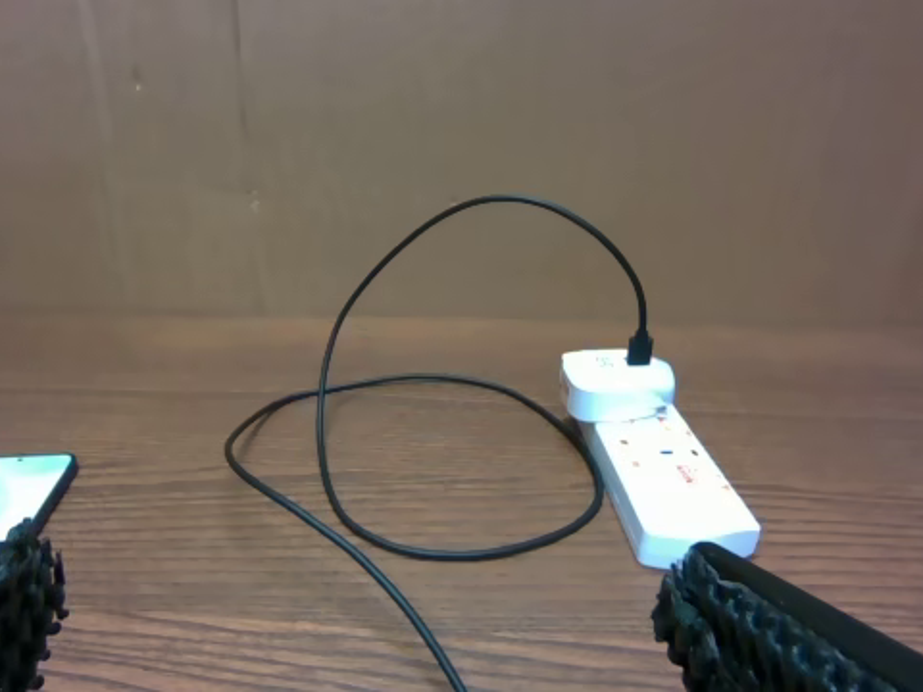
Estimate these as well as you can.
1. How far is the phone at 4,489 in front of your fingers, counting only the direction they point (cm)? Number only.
23.9
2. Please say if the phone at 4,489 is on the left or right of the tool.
left
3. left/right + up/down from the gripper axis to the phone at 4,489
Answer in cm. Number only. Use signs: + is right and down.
(-23.3, 17.1)
